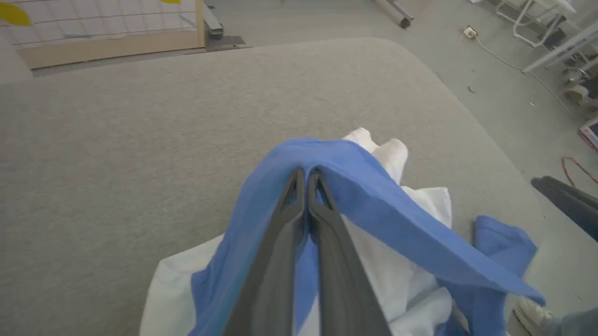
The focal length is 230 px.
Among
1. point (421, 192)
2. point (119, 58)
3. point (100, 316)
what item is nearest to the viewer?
point (100, 316)

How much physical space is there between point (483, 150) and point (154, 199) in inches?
19.96

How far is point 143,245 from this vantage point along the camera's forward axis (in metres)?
0.169

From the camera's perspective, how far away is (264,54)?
13.16 inches

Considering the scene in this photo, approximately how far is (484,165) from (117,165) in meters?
0.511

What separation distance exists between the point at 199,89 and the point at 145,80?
57 mm

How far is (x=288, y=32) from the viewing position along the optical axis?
1.032 meters

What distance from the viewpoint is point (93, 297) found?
0.145 meters

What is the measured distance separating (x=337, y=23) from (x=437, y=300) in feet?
4.258

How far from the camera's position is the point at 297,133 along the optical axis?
0.269 m

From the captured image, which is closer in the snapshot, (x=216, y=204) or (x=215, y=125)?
(x=216, y=204)

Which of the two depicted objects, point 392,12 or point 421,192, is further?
point 392,12

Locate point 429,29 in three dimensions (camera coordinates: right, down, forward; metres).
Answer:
(0.858, -0.859, 1.463)

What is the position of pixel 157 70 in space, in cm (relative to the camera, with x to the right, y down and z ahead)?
(-16.3, -10.4, 26.0)

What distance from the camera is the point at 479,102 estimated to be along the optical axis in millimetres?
1207

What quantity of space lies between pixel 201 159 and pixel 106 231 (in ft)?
0.298

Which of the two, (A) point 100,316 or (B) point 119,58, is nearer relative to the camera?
(A) point 100,316

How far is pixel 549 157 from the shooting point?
1.151 meters

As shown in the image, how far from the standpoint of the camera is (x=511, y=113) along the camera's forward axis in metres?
1.248

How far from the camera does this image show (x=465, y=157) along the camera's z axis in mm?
370

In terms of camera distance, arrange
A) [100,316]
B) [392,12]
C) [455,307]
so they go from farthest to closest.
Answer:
[392,12], [455,307], [100,316]

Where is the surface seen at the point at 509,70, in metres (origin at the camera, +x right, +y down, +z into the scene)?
(1.441, -0.612, 1.499)

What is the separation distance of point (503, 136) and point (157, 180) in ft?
4.914
